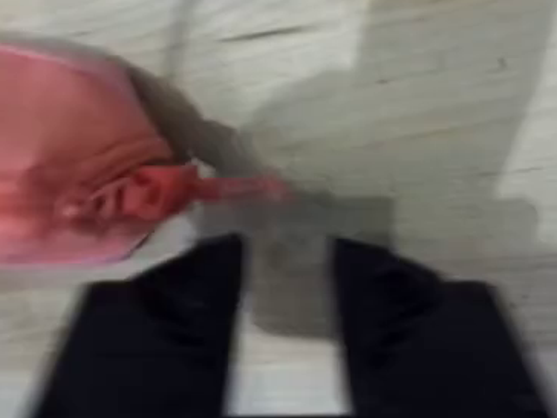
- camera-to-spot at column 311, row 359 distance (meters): 0.242
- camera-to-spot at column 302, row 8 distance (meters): 0.193
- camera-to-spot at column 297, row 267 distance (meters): 0.228
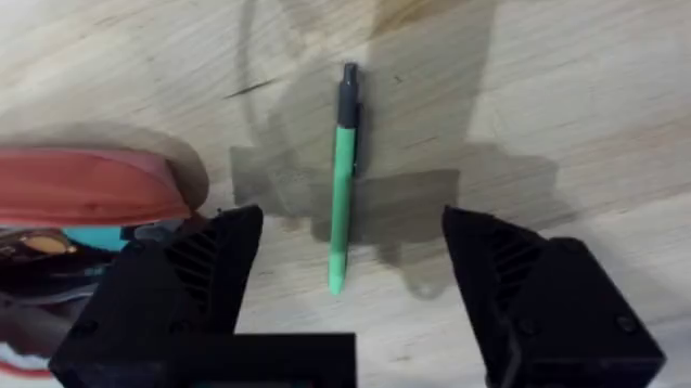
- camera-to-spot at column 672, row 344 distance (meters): 0.257
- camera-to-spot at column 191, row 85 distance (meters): 0.225
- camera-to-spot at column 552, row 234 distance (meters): 0.236
